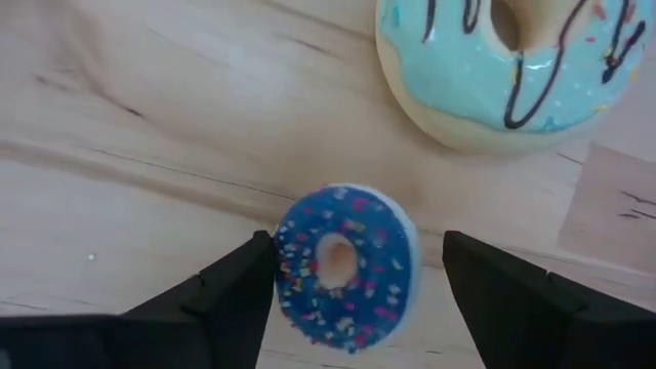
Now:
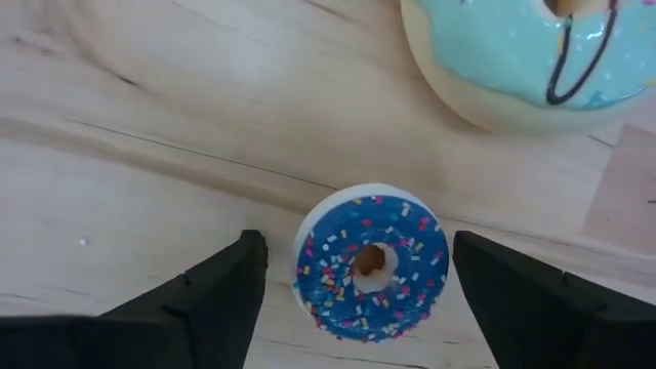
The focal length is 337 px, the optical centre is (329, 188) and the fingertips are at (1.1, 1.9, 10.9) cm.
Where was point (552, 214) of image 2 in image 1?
[528, 227]
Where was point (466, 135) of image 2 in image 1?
[441, 155]
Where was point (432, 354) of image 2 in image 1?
[414, 362]
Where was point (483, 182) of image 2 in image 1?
[459, 197]
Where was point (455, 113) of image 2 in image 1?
[429, 136]
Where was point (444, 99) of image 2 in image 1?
[418, 124]
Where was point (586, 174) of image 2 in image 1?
[558, 190]
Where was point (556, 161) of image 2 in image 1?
[529, 176]
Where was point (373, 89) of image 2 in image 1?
[356, 116]
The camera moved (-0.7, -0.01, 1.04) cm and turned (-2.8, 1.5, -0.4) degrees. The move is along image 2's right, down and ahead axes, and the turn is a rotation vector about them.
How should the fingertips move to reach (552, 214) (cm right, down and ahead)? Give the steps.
In image 1: (528, 227)
Lens distortion: small
Without the rotation = (528, 227) rotated by (2.8, -1.5, 0.4) degrees = (515, 211)
Disparity in x = 515 - 552 = -37 px
Pixels from centre = 515 - 329 = 186 px
Depth = (focal length * move right - pixels from centre * move ahead) / disparity = (337 * (-0.7) - 186 * 1.04) / (-37) = (-235.9 - 193.44) / (-37) = -429.34 / (-37) = 11.6 cm
Right of the camera = (x - centre x) * depth / focal length = (552 - 329) * 11.6 / 337 = 7.7 cm
Down from the camera = (y - centre y) * depth / focal length = (214 - 188) * 11.6 / 337 = 0.9 cm
From the fingertips = (right, down, depth) - fingertips = (7.7, 0.9, 11.6) - (1.1, 1.9, 10.9) = (6.6, -1.0, 0.7) cm
Between the fingers? no
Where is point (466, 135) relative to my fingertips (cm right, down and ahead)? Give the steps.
In image 1: (441, 155)
Lens distortion: small
Without the rotation = (441, 155) rotated by (2.8, -1.5, 0.4) degrees = (432, 139)
Disparity in x = 432 - 466 = -34 px
Pixels from centre = 432 - 329 = 103 px
Depth = (focal length * move right - pixels from centre * move ahead) / disparity = (337 * (-0.7) - 103 * 1.04) / (-34) = (-235.9 - 107.12) / (-34) = -343.02 / (-34) = 10.1 cm
Right of the camera = (x - centre x) * depth / focal length = (466 - 329) * 10.1 / 337 = 4.1 cm
Down from the camera = (y - centre y) * depth / focal length = (135 - 188) * 10.1 / 337 = -1.6 cm
From the fingertips = (right, down, depth) - fingertips = (4.1, -1.6, 10.1) - (1.1, 1.9, 10.9) = (3.0, -3.5, -0.8) cm
Between the fingers? no
